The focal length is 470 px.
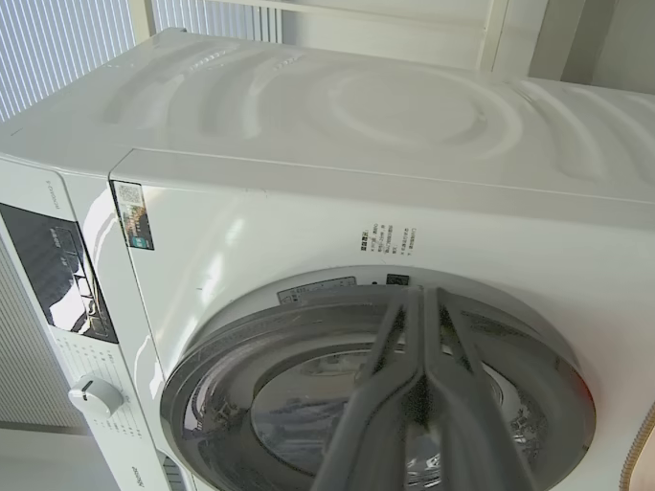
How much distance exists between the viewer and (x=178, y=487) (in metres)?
0.696

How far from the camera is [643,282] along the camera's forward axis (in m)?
0.400

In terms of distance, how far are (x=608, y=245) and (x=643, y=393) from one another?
0.754ft

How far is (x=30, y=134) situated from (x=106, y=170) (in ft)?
0.344

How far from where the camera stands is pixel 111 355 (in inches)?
21.33

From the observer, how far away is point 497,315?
1.320ft

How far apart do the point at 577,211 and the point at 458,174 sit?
0.377ft

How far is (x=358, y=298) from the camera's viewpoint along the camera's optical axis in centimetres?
41.4

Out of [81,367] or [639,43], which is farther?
[639,43]

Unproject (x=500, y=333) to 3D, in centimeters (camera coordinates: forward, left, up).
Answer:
(40.5, -15.4, -7.9)

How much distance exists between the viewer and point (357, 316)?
0.412 m

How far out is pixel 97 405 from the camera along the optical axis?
57.0 cm

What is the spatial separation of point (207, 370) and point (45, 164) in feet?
0.717

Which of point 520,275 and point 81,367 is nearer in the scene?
point 520,275

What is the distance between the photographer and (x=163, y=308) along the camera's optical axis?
0.487 metres

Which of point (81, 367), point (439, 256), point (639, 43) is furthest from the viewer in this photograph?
point (639, 43)

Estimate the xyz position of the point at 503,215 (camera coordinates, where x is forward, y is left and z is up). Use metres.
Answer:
(0.388, -0.149, 0.026)

